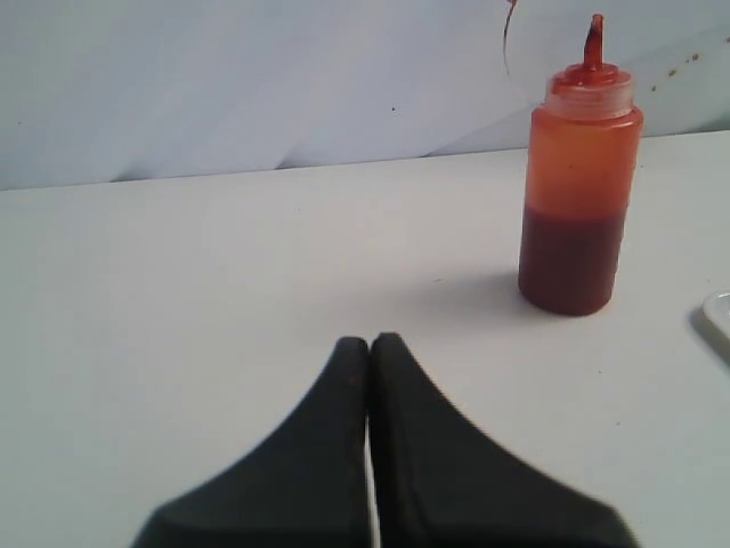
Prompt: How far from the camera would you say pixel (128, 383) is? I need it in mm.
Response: 401 mm from the camera.

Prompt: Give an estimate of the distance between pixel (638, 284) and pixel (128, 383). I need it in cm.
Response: It comes to 39.7 cm.

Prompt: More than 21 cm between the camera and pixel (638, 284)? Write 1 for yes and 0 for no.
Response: 1

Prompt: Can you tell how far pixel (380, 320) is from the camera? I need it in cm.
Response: 44.0 cm from the camera.

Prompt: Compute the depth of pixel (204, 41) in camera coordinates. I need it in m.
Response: 0.617 m from the camera.

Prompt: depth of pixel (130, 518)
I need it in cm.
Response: Its depth is about 30.9 cm.

